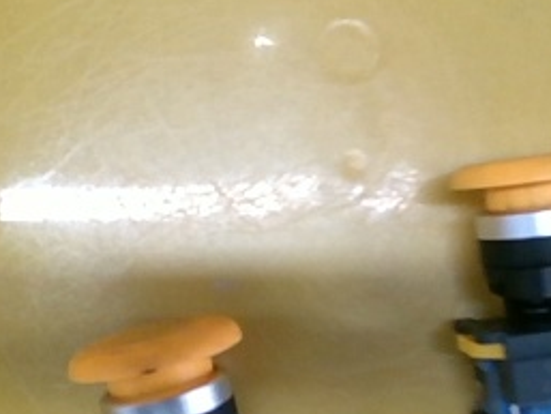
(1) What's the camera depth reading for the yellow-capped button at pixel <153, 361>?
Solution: 18 centimetres
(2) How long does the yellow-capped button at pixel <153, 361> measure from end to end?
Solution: 4 centimetres
